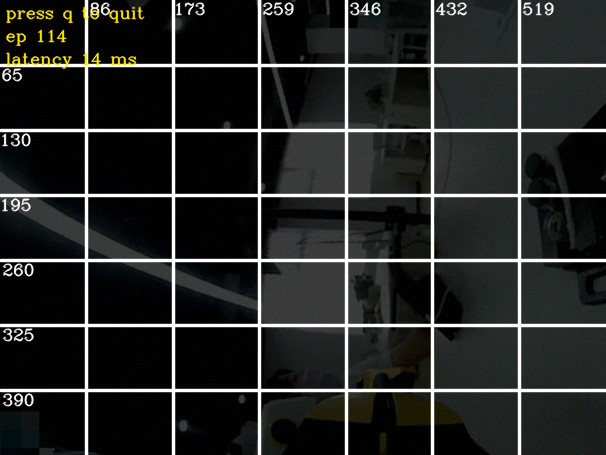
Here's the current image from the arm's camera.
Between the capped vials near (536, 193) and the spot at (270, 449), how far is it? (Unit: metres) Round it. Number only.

0.3

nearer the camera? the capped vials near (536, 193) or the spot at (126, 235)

capped vials near (536, 193)

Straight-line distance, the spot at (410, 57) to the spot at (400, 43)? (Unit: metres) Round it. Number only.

0.8

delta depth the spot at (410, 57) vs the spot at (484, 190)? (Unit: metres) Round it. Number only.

3.1

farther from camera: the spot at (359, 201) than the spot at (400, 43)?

Yes.

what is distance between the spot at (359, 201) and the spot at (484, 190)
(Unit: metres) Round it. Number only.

4.3

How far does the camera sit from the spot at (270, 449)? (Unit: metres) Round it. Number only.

0.2

